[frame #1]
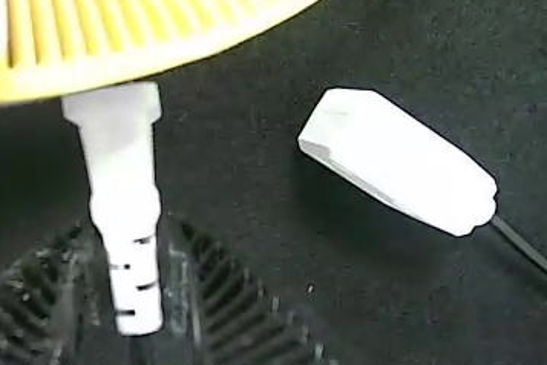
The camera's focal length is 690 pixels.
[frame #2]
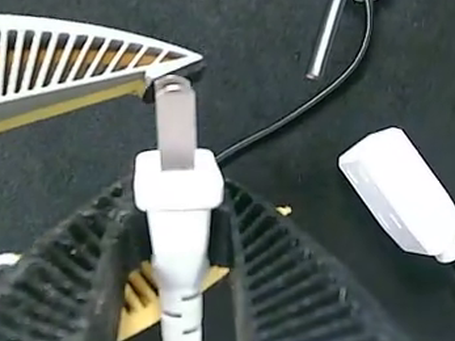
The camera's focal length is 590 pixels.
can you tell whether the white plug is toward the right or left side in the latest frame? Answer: Right
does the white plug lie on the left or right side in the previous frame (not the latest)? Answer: Right
